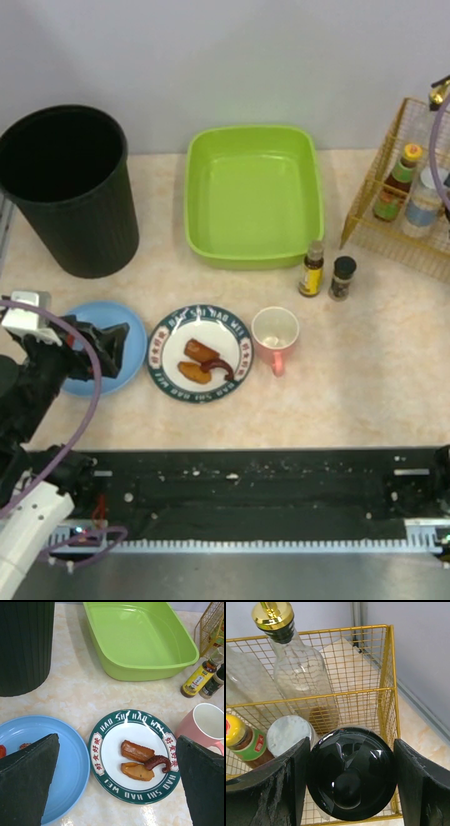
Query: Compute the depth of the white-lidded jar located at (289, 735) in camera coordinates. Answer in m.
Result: About 0.252 meters
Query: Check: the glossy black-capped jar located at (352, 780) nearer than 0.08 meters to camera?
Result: Nope
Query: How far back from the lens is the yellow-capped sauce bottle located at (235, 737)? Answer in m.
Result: About 0.220 meters
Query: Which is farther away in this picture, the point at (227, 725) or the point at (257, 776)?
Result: The point at (227, 725)
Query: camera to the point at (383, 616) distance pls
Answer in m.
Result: About 0.442 meters
